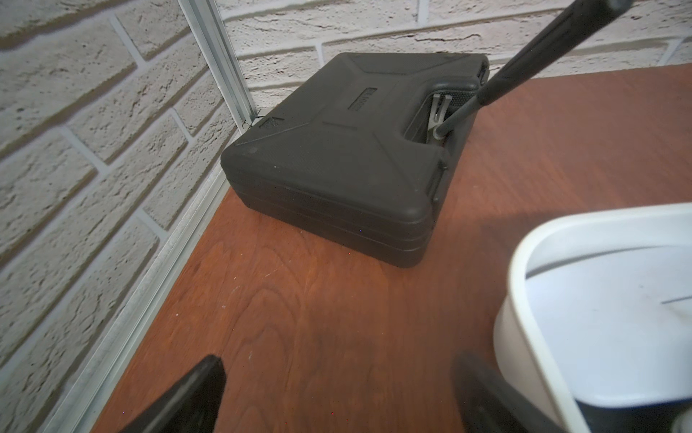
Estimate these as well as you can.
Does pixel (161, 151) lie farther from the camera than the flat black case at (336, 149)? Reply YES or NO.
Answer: YES
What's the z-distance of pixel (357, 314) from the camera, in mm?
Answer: around 173 mm
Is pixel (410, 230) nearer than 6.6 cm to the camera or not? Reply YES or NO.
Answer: NO
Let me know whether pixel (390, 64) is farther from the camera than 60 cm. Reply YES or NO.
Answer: NO
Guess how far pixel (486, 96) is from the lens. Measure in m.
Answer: around 0.154 m
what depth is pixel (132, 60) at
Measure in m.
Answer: around 0.265 m
